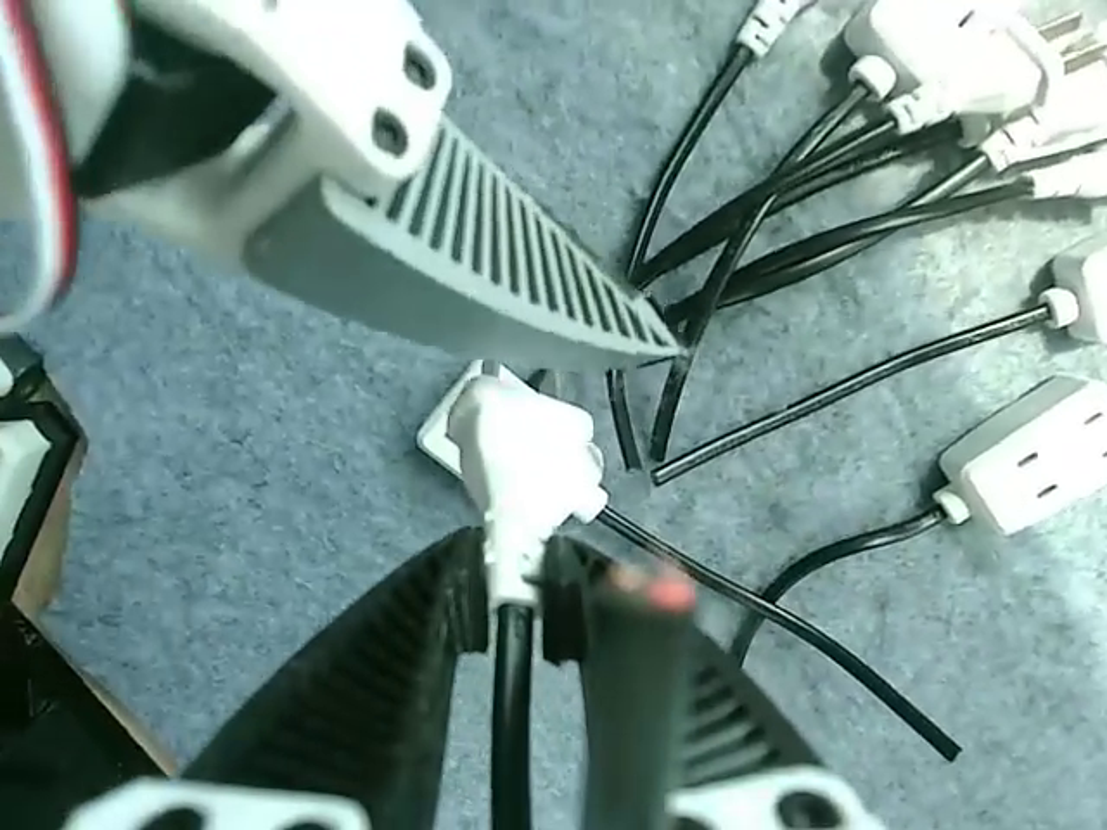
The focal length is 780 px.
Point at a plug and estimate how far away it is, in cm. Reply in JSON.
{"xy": [1035, 459], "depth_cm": 23.0}
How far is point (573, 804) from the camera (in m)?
0.265
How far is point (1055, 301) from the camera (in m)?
0.228
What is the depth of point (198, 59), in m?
0.080
